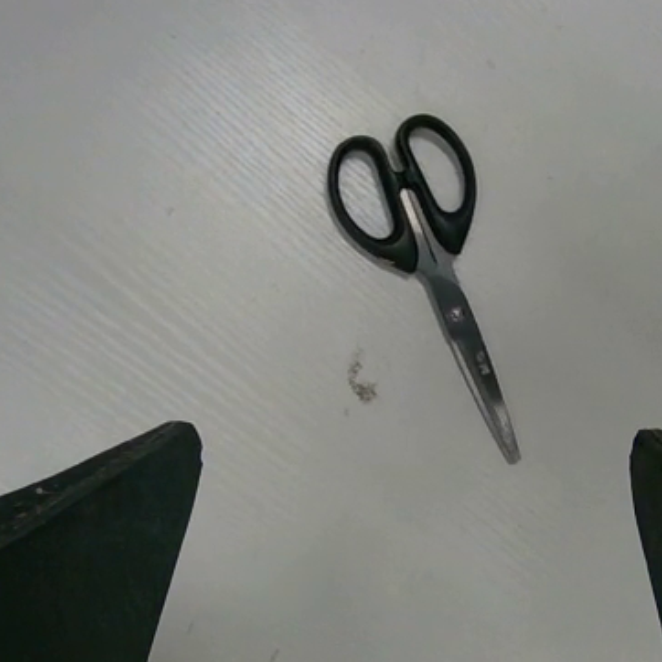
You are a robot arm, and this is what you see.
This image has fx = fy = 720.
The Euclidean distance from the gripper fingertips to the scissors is 171 millimeters.
